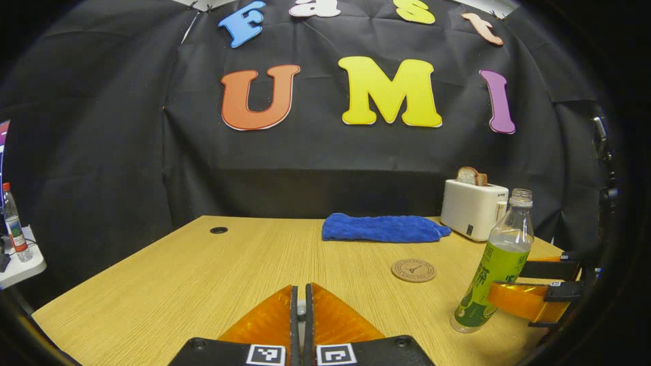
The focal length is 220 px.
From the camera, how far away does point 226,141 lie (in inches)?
27.79

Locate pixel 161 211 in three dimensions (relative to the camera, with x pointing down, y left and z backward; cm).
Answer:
(11.8, 64.4, -66.8)

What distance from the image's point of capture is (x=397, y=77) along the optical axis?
63.9cm

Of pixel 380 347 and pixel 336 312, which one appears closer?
pixel 380 347

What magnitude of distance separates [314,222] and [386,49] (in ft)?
2.483

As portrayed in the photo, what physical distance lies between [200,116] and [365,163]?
637mm

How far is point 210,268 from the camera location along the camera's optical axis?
33.7 cm

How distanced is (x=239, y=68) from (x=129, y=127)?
0.499m

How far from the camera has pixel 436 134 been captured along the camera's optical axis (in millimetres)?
636

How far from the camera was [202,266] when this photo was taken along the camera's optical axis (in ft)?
1.115

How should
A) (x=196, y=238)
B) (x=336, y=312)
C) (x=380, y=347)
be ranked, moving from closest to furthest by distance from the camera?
(x=380, y=347) < (x=336, y=312) < (x=196, y=238)

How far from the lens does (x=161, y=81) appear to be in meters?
0.626

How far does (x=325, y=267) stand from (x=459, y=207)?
41.2cm

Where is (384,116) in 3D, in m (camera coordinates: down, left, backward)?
(-0.244, -0.194, -0.659)

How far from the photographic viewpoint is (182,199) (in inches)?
28.30

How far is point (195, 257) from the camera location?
1.222 feet

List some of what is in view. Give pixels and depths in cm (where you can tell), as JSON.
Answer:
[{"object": "round coaster", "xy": [413, 270], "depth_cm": 34.1}, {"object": "white toaster", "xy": [472, 208], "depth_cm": 45.9}, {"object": "blue cloth", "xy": [382, 227], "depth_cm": 54.5}, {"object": "bottle", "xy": [13, 220]}]

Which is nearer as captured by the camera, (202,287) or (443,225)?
(202,287)
